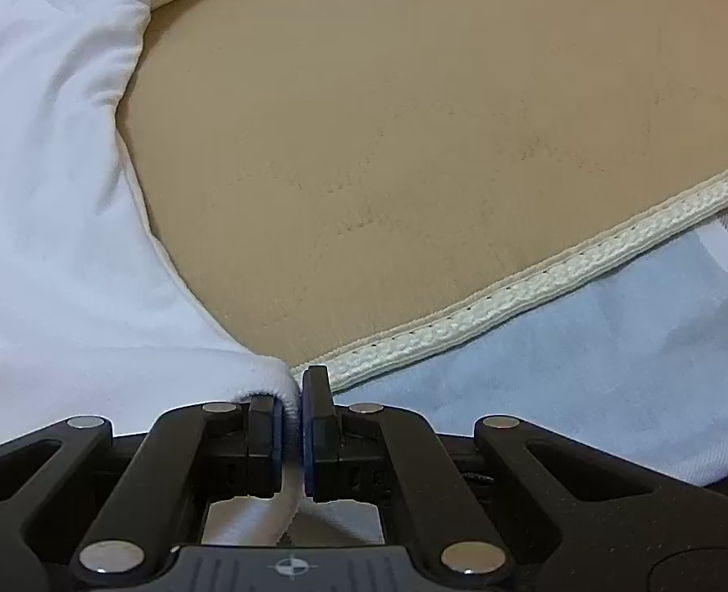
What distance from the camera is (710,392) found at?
0.686ft

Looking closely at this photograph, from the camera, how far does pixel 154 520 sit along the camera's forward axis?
64 mm

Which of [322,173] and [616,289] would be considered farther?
[322,173]

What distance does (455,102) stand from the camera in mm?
284

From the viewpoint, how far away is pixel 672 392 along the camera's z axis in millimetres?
214

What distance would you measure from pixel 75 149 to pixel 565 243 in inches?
9.58

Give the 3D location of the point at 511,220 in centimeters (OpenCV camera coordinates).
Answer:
(6.3, -3.1, 25.5)

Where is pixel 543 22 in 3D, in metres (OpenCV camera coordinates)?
(0.099, -0.143, 0.295)

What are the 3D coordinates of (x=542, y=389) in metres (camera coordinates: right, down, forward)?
(0.068, 0.036, 0.227)

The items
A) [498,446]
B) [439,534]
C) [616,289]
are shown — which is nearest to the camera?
[439,534]

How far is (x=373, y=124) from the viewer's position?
0.936ft

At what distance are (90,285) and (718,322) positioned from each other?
27.2 centimetres

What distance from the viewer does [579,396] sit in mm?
223

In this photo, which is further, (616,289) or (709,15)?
(709,15)

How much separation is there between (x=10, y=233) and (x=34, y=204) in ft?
0.068

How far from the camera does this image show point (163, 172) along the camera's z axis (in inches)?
11.52

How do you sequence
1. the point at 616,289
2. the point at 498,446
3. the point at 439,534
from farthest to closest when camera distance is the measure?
the point at 616,289, the point at 498,446, the point at 439,534

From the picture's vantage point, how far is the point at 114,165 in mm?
285

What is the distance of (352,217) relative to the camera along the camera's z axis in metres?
0.267

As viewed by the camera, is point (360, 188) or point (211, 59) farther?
point (211, 59)

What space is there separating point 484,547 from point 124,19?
1.160 ft

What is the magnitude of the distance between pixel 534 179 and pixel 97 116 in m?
0.223

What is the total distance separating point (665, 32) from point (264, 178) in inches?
9.00
